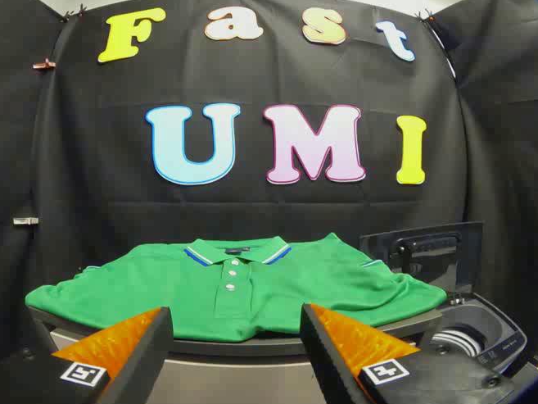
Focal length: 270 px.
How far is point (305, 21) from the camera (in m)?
0.889
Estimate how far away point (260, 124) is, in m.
0.908
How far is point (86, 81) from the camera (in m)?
0.841
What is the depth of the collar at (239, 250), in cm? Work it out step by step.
Physical span ~ 15.5 cm
Opposite edges: (187, 253), (290, 249)
Span in pixels = sqrt((290 - 187)**2 + (253 - 249)**2) = 103 px
Distance from the camera = focal length * physical span / span in pixels = 270 * 15.5 / 103 = 40.6 cm
